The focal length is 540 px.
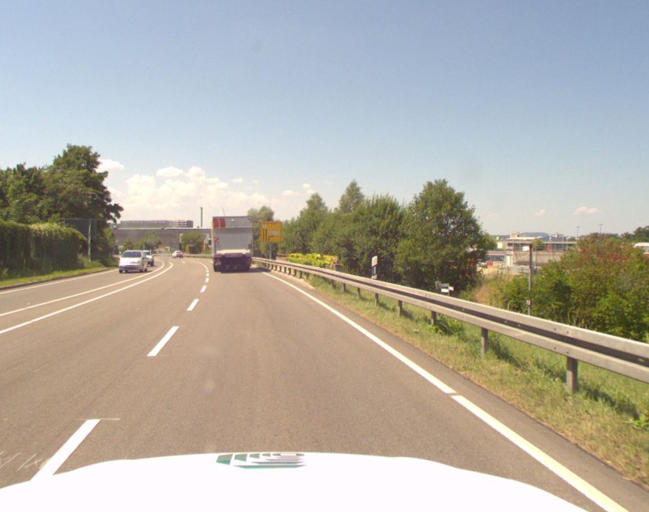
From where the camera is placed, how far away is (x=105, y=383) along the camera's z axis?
5938mm

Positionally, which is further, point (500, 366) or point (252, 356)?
point (252, 356)

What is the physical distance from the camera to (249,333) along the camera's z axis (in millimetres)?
9613

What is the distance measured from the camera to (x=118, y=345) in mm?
8220

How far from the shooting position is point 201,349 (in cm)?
811

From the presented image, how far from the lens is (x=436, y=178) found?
131ft

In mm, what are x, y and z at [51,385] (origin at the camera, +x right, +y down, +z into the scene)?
(-3093, 1444, 5774)

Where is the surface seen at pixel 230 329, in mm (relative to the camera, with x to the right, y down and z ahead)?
(-1799, 1353, 9924)

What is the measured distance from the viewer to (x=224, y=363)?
699 cm

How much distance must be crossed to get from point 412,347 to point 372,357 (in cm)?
111

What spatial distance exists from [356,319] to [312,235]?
2009 inches

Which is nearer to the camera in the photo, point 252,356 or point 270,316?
point 252,356

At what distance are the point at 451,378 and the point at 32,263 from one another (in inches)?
1274

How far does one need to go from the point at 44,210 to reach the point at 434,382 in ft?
166

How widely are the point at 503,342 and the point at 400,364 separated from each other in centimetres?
156

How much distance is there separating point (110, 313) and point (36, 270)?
2182 centimetres

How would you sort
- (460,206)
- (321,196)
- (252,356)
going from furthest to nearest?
(321,196), (460,206), (252,356)

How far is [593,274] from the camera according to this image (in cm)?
2405

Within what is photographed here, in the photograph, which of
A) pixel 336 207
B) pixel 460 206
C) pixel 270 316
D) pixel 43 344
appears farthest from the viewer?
pixel 336 207

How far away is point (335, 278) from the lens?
18.8 m

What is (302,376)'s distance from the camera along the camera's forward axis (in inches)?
251

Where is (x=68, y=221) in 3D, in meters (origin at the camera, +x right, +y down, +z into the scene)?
(-23.10, -3.03, 46.07)
